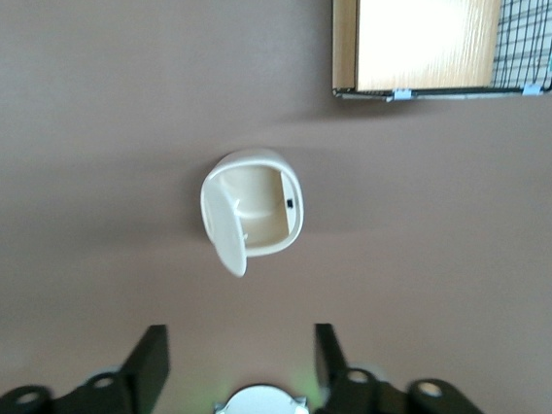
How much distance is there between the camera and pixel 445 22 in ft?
1.309

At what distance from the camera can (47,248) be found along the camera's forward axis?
0.649 m

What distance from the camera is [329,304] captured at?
0.700m

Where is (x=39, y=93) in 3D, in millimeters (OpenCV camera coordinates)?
(-373, -179, 574)

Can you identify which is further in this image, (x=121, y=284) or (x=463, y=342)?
(x=463, y=342)

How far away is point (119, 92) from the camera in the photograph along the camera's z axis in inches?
22.76

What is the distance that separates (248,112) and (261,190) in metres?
0.141

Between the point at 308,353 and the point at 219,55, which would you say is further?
the point at 308,353

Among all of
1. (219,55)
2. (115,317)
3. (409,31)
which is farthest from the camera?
(115,317)

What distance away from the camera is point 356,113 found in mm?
600

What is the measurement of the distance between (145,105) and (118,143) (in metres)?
0.078

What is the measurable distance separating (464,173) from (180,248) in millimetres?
503

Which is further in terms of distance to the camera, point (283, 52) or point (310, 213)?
point (310, 213)

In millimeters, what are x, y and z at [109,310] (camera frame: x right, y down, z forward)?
(-310, 193, 689)

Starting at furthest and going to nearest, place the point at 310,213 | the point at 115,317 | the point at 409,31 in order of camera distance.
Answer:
the point at 115,317
the point at 310,213
the point at 409,31

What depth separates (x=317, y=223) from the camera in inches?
25.69

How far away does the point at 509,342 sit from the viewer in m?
0.738

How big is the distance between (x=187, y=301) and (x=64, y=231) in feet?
0.812

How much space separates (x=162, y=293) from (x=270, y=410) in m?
0.292

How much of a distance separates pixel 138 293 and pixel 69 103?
1.140ft

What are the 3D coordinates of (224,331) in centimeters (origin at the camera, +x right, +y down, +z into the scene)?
(-9.7, 23.6, 70.9)

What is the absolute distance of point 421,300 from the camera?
0.704 metres

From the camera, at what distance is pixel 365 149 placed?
2.027 feet
